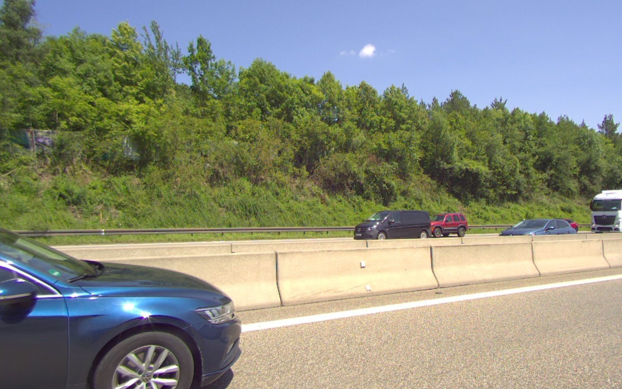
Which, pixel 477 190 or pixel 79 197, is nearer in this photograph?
pixel 79 197

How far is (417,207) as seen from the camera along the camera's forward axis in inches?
1695

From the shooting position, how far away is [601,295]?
281 inches

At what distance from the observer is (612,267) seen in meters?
10.8

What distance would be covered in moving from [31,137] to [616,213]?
4890 centimetres

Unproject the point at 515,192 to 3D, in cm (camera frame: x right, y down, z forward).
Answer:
(2868, -29, 5523)

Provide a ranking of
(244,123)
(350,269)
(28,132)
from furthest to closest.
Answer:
(244,123) → (28,132) → (350,269)

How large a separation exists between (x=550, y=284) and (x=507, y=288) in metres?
1.22

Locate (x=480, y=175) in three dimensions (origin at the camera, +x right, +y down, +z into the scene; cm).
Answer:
(2144, -235, 4998)

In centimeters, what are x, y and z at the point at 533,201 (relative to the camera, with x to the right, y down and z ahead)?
(3224, 94, 5695)

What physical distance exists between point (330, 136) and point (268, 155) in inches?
420

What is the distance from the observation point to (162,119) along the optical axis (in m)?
31.5

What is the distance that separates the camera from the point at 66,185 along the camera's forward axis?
2801 centimetres

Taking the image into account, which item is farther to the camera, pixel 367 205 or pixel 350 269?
pixel 367 205

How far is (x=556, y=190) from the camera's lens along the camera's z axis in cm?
6202

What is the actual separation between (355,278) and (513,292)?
3.00 m

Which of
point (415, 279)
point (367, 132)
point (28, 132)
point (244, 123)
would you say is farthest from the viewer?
point (367, 132)

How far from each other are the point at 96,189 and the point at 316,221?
53.5ft

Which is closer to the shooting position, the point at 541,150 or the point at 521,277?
the point at 521,277

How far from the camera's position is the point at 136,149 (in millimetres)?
34875

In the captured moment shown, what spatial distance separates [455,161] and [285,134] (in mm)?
19640

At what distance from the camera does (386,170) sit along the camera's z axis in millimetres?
41052

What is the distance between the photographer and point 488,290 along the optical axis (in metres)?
7.51
